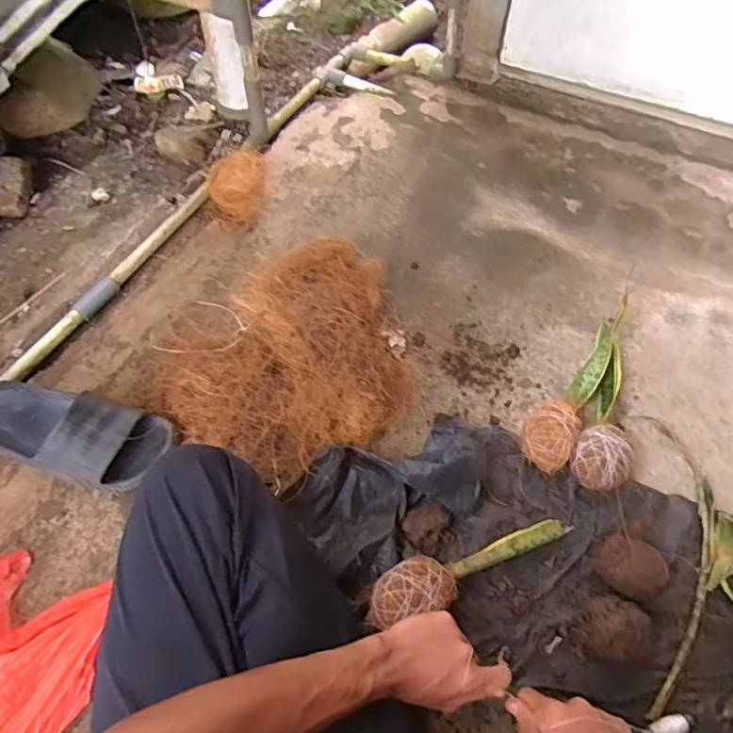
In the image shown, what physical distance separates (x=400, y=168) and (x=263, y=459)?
0.63 meters

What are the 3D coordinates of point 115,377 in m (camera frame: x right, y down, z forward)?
(-0.360, 0.016, 0.774)

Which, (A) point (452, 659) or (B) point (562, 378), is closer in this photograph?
(A) point (452, 659)

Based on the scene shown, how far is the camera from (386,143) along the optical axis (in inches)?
42.24

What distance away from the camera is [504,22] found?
104.8 centimetres

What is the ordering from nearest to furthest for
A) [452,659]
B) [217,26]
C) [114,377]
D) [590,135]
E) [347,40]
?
[452,659] → [114,377] → [217,26] → [590,135] → [347,40]

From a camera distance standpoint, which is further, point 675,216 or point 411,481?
point 675,216

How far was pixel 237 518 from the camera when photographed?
1.680ft

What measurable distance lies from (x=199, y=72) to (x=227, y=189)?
525mm

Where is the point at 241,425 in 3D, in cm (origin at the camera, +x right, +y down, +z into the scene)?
(-16.3, 7.7, 70.6)

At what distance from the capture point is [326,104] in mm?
1143

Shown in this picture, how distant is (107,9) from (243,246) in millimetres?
794

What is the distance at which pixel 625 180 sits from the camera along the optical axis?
103.6cm

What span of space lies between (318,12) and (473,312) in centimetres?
98.1

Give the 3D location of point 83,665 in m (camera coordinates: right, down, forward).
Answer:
(-0.283, 0.299, 0.538)

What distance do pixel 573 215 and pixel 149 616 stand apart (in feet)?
3.00

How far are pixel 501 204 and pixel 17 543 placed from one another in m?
0.90

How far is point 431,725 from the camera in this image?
54.8cm

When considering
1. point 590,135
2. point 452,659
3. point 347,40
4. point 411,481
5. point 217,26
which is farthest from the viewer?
point 347,40

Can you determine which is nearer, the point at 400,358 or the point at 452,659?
the point at 452,659

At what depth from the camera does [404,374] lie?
75.9 centimetres

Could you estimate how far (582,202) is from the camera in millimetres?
1005

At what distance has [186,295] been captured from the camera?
2.879 ft
